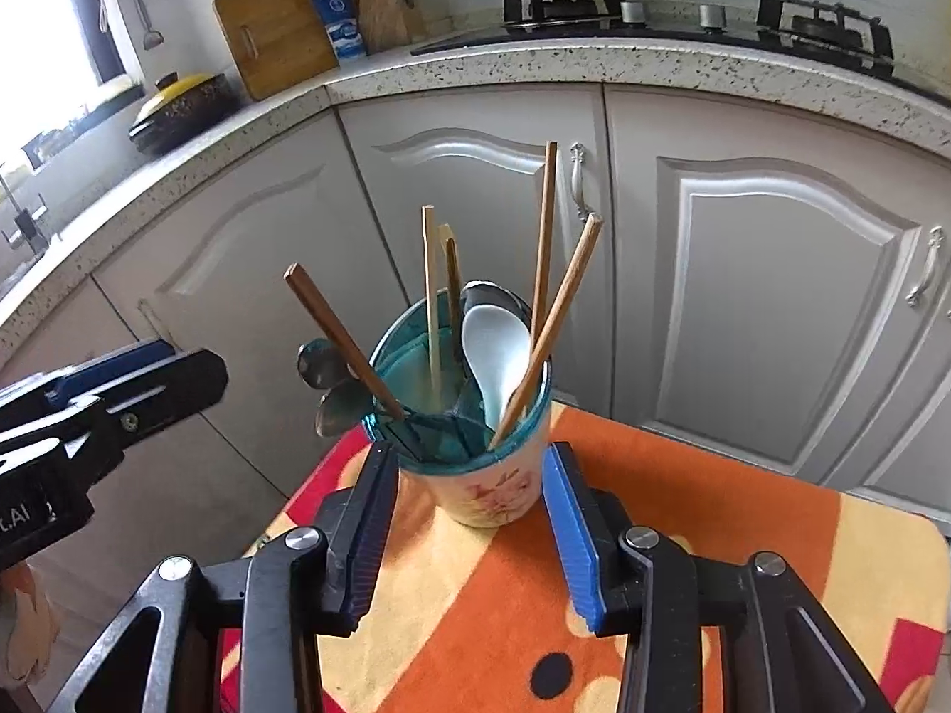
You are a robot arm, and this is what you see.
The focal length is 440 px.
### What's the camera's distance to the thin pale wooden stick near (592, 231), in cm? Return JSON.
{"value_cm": 14.1}

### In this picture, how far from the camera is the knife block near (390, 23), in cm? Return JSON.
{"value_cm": 79.3}

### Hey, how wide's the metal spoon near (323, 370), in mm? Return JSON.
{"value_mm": 25}

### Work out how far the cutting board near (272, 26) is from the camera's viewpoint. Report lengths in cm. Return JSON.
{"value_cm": 69.8}

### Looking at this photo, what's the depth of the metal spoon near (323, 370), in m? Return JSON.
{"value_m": 0.221}

